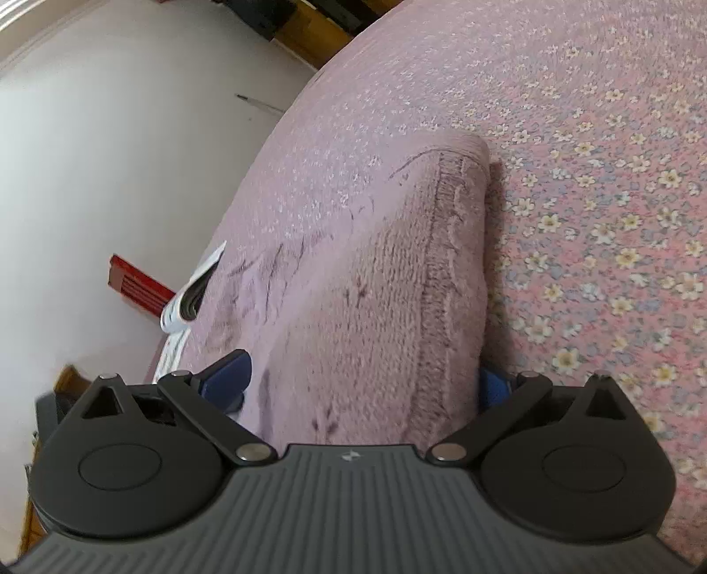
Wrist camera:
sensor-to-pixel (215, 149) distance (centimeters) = 203.6
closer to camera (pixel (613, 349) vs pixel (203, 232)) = pixel (613, 349)
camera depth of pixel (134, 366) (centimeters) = 139.8
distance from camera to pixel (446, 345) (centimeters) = 10.3
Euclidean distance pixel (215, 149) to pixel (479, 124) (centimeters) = 224.6
